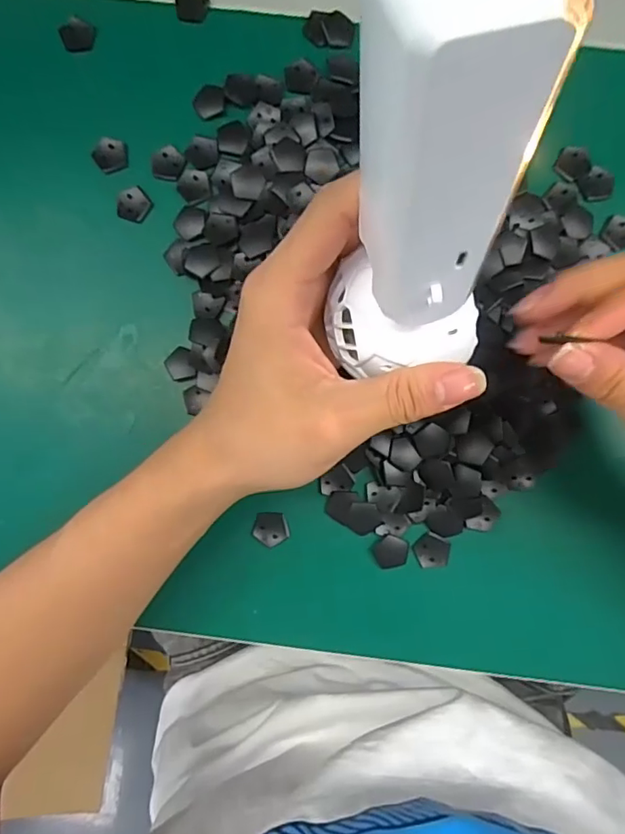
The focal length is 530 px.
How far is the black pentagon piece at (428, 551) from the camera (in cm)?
28.7
